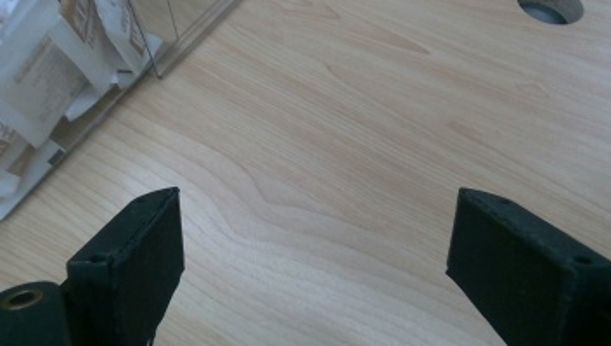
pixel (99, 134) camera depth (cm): 22.7
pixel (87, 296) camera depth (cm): 6.2
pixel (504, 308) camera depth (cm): 8.2
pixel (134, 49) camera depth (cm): 23.0
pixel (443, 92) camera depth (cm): 25.9
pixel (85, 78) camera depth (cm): 20.7
